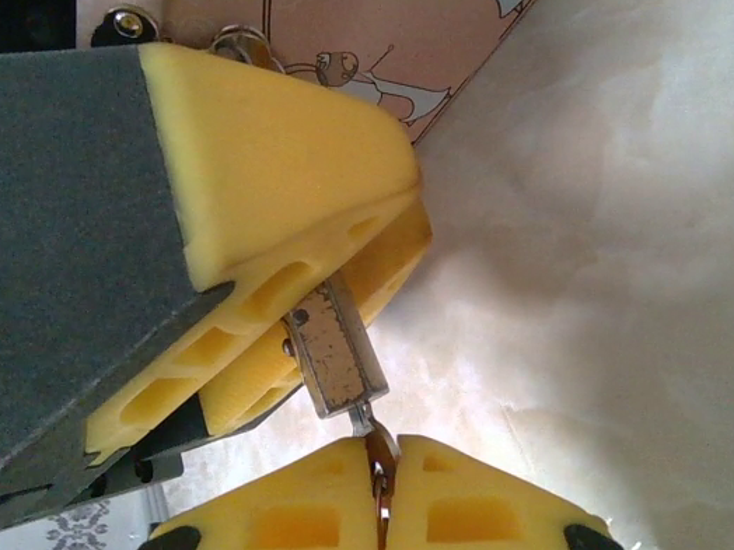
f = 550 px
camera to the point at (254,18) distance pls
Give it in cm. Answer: Around 10.7 centimetres.
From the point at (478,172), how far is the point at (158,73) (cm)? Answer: Around 8.0 centimetres.
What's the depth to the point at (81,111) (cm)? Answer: Around 7.0 centimetres.
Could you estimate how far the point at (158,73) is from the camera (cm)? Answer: Around 7.0 centimetres.
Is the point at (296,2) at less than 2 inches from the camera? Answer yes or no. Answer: No.
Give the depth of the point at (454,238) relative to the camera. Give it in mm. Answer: Around 136 millimetres.
